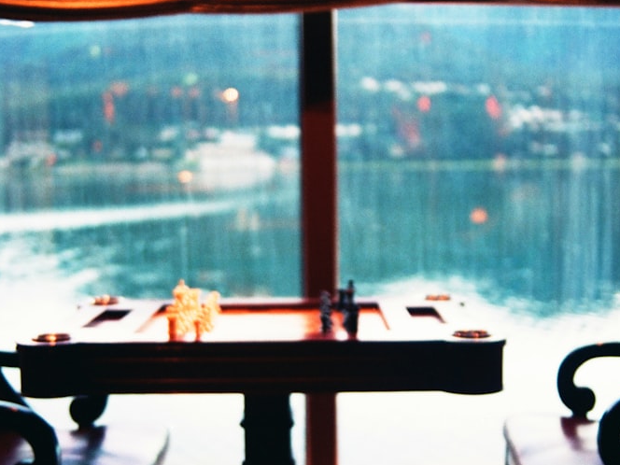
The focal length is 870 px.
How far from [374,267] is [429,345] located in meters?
1.21

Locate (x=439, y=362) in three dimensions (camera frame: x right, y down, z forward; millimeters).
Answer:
(349, 352, 2354)

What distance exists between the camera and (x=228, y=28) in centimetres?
350

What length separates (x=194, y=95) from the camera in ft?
11.5

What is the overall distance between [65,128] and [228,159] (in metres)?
0.67

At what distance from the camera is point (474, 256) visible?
3618mm

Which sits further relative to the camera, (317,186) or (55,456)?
(317,186)

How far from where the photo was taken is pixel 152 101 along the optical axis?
11.5ft

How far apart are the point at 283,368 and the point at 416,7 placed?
176 cm

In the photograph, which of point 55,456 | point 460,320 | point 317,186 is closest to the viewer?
point 55,456

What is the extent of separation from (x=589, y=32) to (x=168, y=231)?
74.3 inches

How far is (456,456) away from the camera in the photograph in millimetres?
3650

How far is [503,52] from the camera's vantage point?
353 cm

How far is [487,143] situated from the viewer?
3.58m

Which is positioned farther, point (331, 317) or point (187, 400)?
point (187, 400)

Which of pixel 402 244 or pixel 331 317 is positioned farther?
pixel 402 244

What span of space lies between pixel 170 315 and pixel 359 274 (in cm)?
122

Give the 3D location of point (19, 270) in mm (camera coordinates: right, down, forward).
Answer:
(-1189, 155, 3502)

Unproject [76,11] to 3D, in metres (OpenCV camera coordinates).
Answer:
(-0.84, -0.80, 3.11)

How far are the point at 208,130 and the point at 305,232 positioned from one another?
57 centimetres

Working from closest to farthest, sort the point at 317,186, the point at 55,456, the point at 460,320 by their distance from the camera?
the point at 55,456, the point at 460,320, the point at 317,186

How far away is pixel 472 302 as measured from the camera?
363cm

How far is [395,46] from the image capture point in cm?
350
